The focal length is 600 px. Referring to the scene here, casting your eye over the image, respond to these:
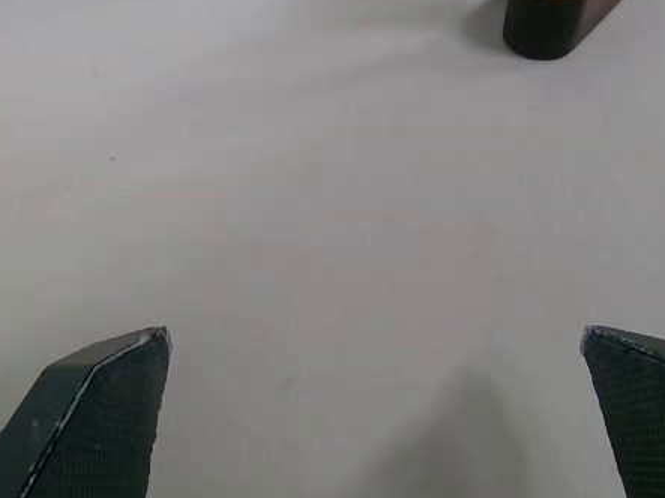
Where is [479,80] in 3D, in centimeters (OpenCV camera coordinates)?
(4.3, -5.0, 18.0)

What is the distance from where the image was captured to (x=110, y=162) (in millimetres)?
168

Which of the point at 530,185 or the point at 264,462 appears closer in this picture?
the point at 264,462

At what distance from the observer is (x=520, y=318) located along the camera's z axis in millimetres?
128

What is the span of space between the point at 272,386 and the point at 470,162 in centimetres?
7.9

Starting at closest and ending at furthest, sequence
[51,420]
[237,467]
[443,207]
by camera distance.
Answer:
[51,420] → [237,467] → [443,207]

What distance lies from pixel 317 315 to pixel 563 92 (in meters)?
0.101

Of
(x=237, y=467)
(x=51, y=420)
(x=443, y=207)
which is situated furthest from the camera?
(x=443, y=207)

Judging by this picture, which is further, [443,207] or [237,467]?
[443,207]

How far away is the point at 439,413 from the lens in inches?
4.58

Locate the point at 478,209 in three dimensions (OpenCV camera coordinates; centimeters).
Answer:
(3.6, -1.0, 14.8)

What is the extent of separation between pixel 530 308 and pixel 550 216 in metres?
0.028

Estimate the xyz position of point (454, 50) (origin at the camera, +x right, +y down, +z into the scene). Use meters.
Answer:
(0.038, -0.061, 0.190)

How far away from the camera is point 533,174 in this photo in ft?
0.507

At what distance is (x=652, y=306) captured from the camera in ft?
0.423

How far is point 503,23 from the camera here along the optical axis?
194mm

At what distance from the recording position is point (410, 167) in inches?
6.24

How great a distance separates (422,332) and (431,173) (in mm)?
48

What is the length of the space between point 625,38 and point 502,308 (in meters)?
0.112

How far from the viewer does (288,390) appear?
0.399 feet

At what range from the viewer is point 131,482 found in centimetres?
7.9

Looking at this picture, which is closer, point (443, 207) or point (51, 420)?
point (51, 420)
